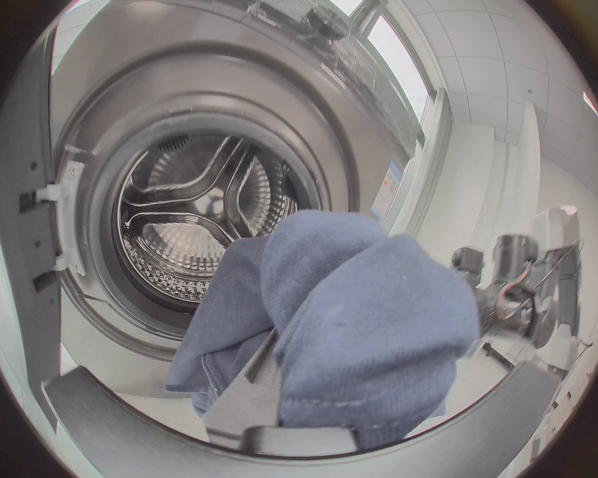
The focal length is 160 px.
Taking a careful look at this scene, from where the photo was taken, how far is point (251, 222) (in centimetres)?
50.5

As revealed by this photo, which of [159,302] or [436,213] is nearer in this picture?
[159,302]

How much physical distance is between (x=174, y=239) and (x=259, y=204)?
0.282 metres

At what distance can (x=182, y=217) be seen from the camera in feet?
1.263

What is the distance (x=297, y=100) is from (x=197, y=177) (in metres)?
0.329

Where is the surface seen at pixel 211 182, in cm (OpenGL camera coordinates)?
(-22.8, 14.8, -37.8)

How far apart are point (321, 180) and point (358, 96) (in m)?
0.136

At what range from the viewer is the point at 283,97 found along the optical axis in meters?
0.146

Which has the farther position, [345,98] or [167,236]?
[167,236]

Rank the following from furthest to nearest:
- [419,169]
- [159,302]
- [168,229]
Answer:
[419,169] → [168,229] → [159,302]

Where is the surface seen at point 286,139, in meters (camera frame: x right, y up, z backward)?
(-0.014, 0.115, -0.168)

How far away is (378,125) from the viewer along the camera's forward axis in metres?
0.211

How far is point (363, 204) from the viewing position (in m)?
0.272

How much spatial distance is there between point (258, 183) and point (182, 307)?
384mm

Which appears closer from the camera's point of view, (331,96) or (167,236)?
(331,96)

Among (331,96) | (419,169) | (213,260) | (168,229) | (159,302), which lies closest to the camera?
(331,96)

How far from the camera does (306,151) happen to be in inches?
7.51

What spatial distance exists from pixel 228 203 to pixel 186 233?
0.513 feet

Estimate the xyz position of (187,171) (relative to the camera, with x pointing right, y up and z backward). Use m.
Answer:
(-0.280, 0.171, -0.340)

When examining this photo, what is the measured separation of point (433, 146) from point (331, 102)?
6.988 ft

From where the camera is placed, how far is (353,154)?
0.218 m

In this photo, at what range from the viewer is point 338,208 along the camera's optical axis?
0.838 feet

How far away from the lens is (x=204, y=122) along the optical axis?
0.120 metres
